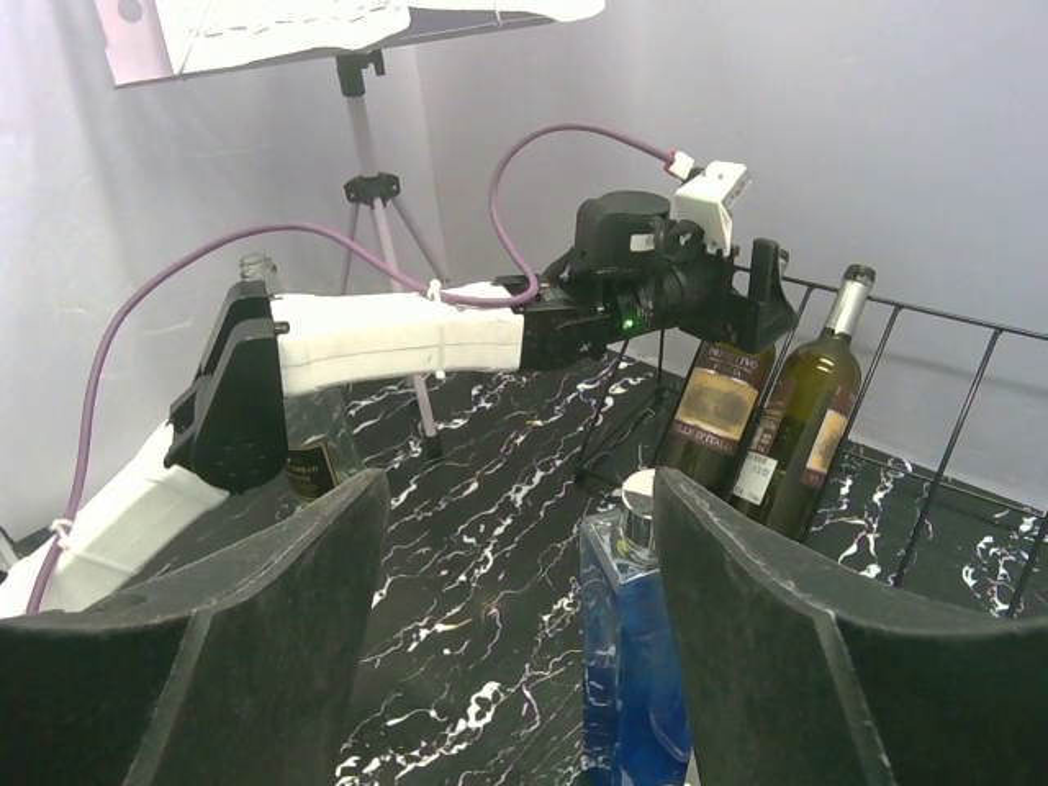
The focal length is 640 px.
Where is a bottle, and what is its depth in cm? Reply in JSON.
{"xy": [806, 416], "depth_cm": 60.9}
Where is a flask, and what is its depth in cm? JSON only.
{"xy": [321, 446], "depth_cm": 67.1}
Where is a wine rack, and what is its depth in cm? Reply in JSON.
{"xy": [583, 467], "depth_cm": 77.1}
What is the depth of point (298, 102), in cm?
84.2
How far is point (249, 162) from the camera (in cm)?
82.1
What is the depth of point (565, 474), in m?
0.764
